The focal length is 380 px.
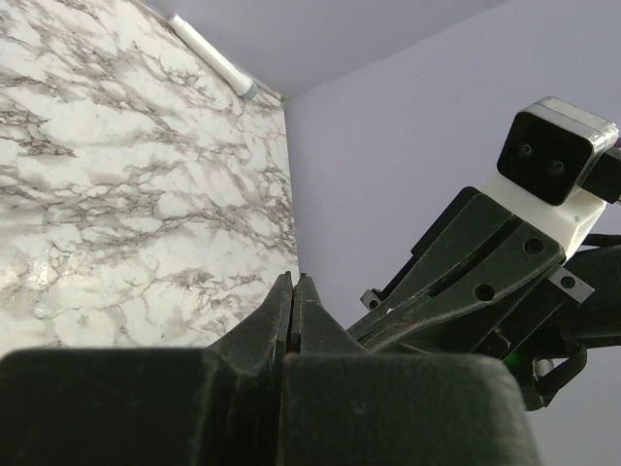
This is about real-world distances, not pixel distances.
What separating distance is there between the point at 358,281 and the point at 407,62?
1.818 feet

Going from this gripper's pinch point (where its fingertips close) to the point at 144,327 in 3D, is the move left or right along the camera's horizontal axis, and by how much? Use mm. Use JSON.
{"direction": "left", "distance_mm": 258}

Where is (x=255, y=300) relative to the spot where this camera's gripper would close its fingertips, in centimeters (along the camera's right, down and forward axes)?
(-11.8, 11.8, 67.8)

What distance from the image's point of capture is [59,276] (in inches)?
19.76

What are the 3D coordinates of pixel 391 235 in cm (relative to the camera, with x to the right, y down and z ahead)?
(18.9, -0.5, 91.7)

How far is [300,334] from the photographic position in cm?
8.9

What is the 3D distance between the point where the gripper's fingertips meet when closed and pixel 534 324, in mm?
131

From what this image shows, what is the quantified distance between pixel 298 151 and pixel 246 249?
0.382m

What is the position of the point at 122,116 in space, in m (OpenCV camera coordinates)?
(-0.317, -0.201, 0.628)

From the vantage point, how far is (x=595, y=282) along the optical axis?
9.06 inches

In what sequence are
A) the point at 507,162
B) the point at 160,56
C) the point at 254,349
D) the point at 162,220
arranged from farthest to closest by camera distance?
the point at 160,56 → the point at 162,220 → the point at 507,162 → the point at 254,349

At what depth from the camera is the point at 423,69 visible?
0.910m

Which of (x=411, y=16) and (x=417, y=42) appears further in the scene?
(x=417, y=42)

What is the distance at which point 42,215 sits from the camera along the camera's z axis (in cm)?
49.7

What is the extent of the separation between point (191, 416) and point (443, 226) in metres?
0.196

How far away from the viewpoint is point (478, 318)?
18.8 centimetres

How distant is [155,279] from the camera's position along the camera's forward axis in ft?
2.054

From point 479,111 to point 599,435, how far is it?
666 millimetres

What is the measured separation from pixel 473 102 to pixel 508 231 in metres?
0.766

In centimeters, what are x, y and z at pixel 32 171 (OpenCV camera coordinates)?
(-37.1, -8.8, 49.7)

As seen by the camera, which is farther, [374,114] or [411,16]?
[374,114]

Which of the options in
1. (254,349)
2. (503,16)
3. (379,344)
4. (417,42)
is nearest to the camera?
(254,349)

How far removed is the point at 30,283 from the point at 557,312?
1.838ft

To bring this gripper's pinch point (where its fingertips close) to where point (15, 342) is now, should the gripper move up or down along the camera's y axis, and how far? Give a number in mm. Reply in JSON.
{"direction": "down", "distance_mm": 106}

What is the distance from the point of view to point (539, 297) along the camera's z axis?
196mm

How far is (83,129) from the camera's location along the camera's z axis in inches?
22.34

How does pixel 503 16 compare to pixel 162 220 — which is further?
pixel 503 16
